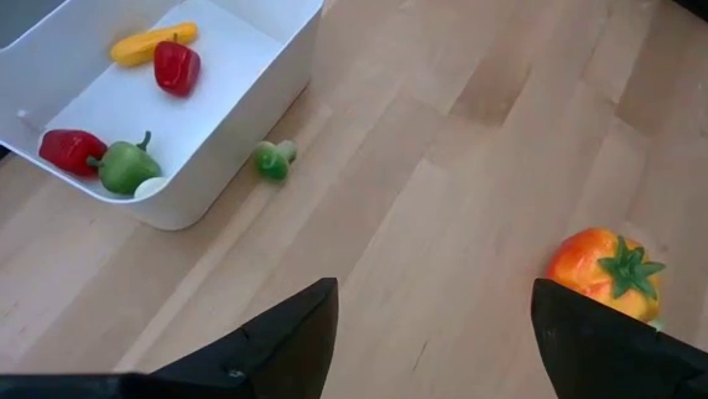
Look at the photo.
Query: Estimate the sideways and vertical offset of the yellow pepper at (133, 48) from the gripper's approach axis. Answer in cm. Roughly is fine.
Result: Left by 21 centimeters / up by 8 centimeters.
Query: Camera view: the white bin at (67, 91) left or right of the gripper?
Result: Left.
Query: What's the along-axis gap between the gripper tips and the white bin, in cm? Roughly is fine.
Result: 20 centimeters.
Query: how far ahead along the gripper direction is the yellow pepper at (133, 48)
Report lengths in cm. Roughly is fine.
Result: 22 centimeters.
